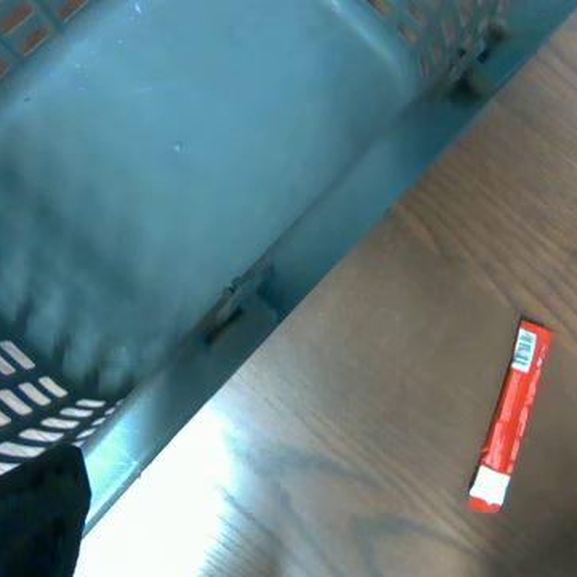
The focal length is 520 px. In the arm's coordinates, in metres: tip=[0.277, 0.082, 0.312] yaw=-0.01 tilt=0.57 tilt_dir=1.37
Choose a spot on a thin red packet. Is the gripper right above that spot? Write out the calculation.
Thin red packet: pixel (504, 438)
Going straight down, the gripper lands at: (284, 373)
Offset right in the image ≈ 0.180 m
Offset up in the image ≈ -0.052 m
Image right, in the arm's axes = (cos(yaw), sin(yaw)) = (cos(-0.01), sin(-0.01)) = (1.000, -0.010)
Image up, in the arm's axes = (-sin(yaw), cos(yaw)) = (0.010, 1.000)
Move = offset right × image right + offset up × image up = 0.180 × (1.000, -0.010) + (-0.052) × (0.010, 1.000) = (0.179, -0.054) m
Target = tip + move = (0.277, 0.082) + (0.179, -0.054) = (0.456, 0.028) m
Length of the move = √(0.179² + (-0.054)²) = 0.187 m
Lined up (within 0.02 m)? 0.187 ≥ 0.02, so no
